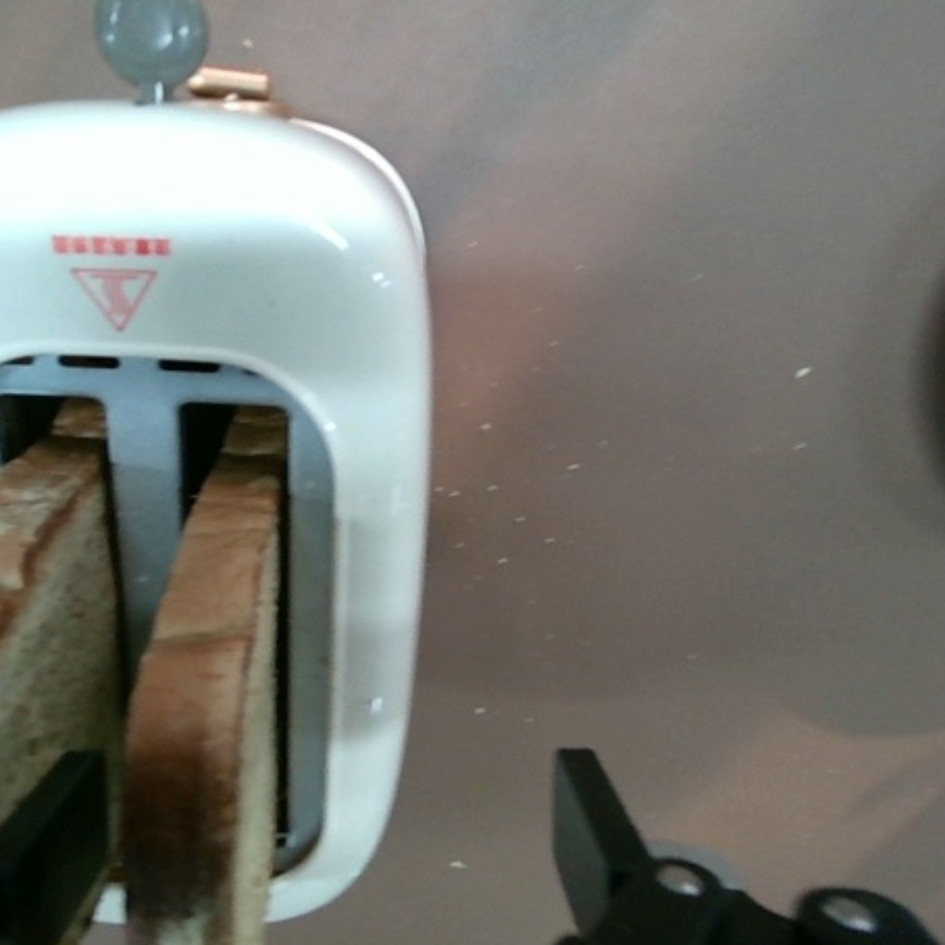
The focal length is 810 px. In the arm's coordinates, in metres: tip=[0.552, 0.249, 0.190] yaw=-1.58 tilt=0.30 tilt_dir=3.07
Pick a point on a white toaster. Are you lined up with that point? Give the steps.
White toaster: pixel (138, 186)
Going straight down, the gripper lands at: (344, 660)
Offset right in the image ~ -0.037 m
Offset up in the image ~ 0.112 m
Image right, in the arm's axes = (cos(yaw), sin(yaw)) = (cos(-1.58), sin(-1.58)) = (-0.009, -1.000)
Image up, in the arm's axes = (-sin(yaw), cos(yaw)) = (1.000, -0.009)
Move = offset right * image right + offset up * image up = -0.037 * (-0.009, -1.000) + 0.112 * (1.000, -0.009) = (0.112, 0.036) m
Goal = tip + move = (0.552, 0.249) + (0.112, 0.036) = (0.664, 0.285) m
Length of the move = sqrt(0.112**2 + 0.036**2) = 0.118 m
Lined up (within 0.02 m)? 0.118 >= 0.02, so no
